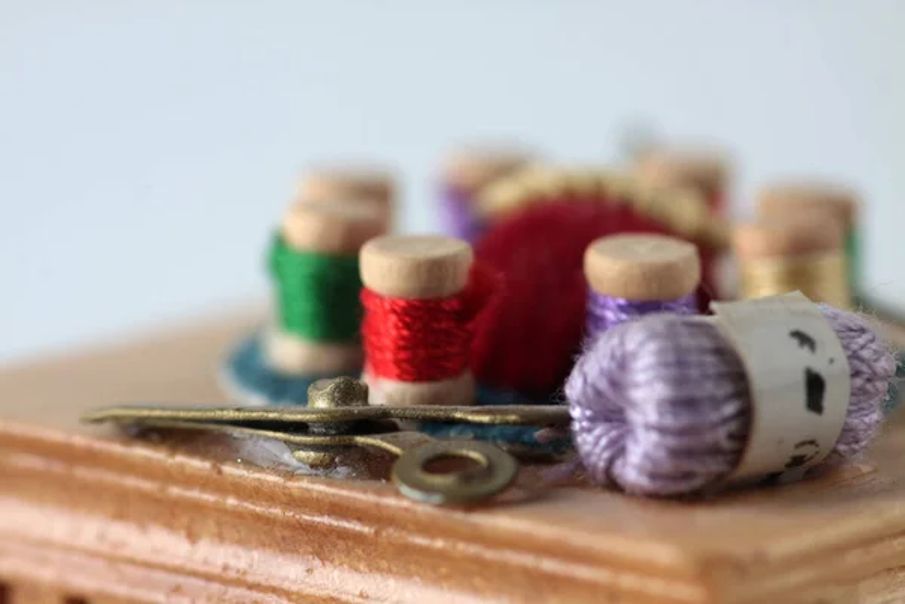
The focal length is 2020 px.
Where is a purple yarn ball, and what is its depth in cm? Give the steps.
Position in the image: (693, 402)
Endpoints: (572, 420), (895, 372)
Apparent size = sqrt((895 - 572)^2 + (420 - 372)^2) = 327 px
Actual size ≈ 1.2 cm
Distance = focal length * actual size / apparent size = 2020 * 1.2 / 327 = 7.4 cm
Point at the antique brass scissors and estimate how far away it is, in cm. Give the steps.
Position in the image: (362, 428)
Endpoints: (86, 414), (566, 423)
Apparent size = sqrt((566 - 86)^2 + (423 - 414)^2) = 480 px
Actual size ≈ 1.8 cm
Distance = focal length * actual size / apparent size = 2020 * 1.8 / 480 = 7.6 cm
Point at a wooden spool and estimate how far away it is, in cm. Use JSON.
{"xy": [328, 240], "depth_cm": 8.8}
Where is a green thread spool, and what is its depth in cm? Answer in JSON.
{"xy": [319, 286], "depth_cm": 8.8}
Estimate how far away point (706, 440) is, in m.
0.072
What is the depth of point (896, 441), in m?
0.082
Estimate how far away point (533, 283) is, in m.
0.090
